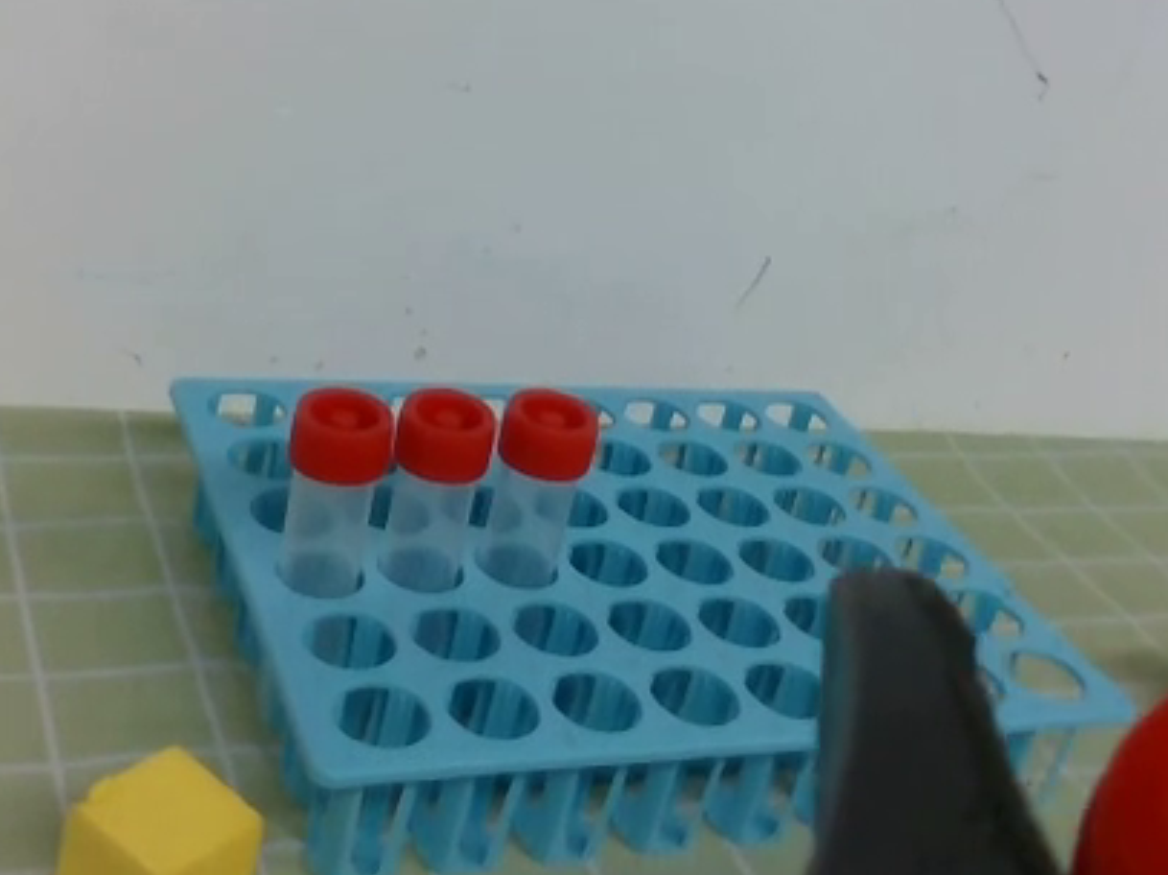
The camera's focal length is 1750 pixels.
Trimming the image upward from its lower edge, which of the red-capped test tube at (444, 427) or the yellow cube at (162, 844) is the first to be trimmed off?
A: the red-capped test tube
B: the yellow cube
B: the yellow cube

If the red cap at (343, 427) were mistakenly moved to exactly where the yellow cube at (162, 844) is, would it shift to the left or right?
A: left
B: right
A: left

Turn the image upside down: which of the red cap at (343, 427) or the yellow cube at (162, 844) would now appear lower?
A: the red cap
B: the yellow cube
A: the red cap

If the yellow cube at (162, 844) stays put and the red-capped test tube is nudged sideways toward it, is the red-capped test tube nudged right or left?
A: right
B: left
B: left

